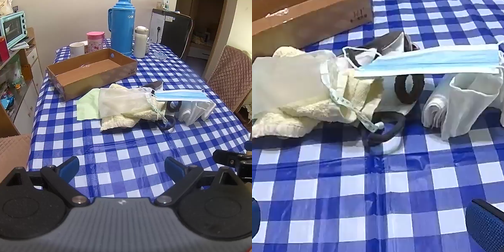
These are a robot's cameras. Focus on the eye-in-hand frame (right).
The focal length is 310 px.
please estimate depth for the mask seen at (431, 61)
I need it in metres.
0.380m.
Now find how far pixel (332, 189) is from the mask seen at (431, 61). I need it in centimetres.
19.4cm.
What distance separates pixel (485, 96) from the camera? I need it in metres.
0.340m.
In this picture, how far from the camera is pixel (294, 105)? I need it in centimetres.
38.9cm.
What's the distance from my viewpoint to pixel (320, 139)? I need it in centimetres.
40.8cm.
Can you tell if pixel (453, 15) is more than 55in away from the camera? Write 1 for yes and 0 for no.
0
